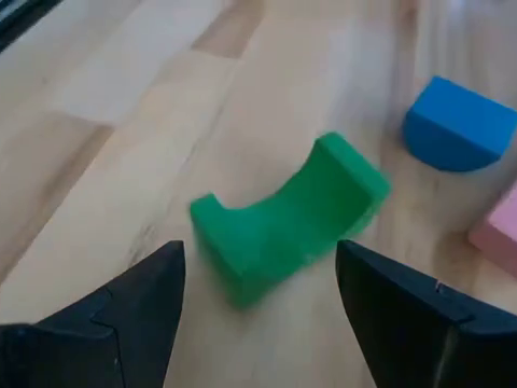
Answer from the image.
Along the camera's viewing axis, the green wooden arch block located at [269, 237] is 4.7in out.
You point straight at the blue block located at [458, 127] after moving 3.2in right and 1.2in up.
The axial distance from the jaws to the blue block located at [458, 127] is 1.8in.
